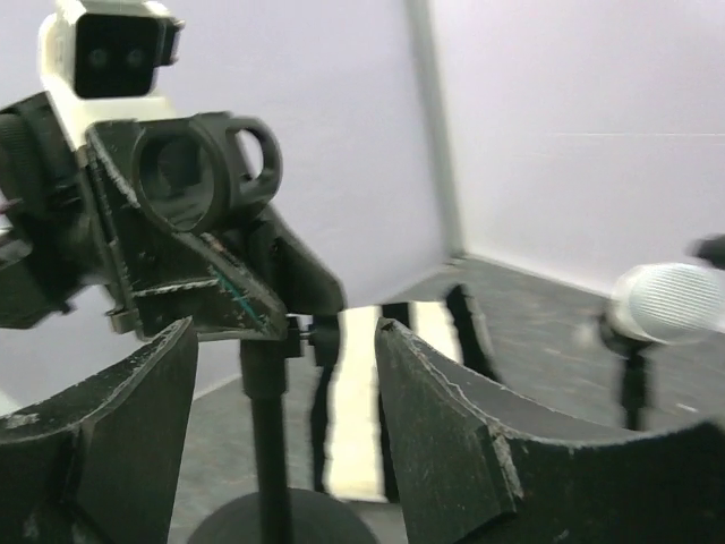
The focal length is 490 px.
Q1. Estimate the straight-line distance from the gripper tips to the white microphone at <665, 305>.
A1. 10.2 in away.

